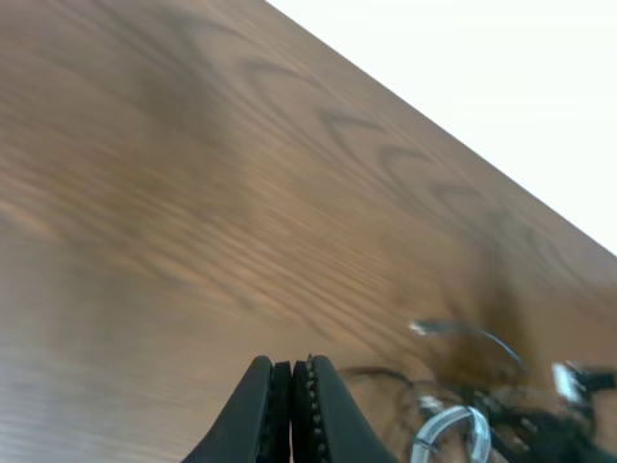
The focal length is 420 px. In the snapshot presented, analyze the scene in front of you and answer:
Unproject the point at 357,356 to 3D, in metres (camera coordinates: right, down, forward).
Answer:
(0.055, 0.142, 0.476)

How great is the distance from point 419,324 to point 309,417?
0.489 m

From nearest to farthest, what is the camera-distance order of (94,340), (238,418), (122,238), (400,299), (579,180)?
1. (238,418)
2. (94,340)
3. (122,238)
4. (400,299)
5. (579,180)

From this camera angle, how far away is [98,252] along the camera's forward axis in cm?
34.6

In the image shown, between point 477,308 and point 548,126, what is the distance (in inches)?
10.62

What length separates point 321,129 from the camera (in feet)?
1.663

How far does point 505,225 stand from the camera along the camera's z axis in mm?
683

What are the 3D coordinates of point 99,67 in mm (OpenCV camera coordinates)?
(-192, -151, 374)

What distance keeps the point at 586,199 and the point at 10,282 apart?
32.35 inches

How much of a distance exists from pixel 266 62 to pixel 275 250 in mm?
219

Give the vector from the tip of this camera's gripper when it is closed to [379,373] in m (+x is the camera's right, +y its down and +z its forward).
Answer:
(0.087, 0.131, 0.392)

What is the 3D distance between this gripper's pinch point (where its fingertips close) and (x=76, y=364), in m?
0.299

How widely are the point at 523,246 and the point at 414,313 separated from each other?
0.945ft

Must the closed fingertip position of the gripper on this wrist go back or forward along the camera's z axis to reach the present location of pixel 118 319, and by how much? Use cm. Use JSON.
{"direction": "forward", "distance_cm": 25.0}

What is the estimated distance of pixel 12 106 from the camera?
0.330 metres

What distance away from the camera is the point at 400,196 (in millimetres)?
561

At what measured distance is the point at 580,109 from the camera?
0.546 m

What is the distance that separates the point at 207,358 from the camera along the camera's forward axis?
0.381 m

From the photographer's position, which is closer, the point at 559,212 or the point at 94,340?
the point at 94,340

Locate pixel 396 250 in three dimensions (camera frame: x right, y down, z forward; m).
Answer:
(0.112, 0.024, 0.538)

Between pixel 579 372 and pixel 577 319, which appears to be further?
pixel 577 319

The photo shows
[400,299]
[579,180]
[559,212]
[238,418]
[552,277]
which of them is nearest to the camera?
[238,418]

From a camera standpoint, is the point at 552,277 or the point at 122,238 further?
the point at 552,277

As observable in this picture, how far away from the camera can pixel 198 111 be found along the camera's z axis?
422mm

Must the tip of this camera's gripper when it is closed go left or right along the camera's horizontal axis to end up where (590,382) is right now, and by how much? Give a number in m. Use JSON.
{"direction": "right", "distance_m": 0.285}

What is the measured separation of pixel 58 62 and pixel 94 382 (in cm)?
27.6

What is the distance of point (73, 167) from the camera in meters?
0.347
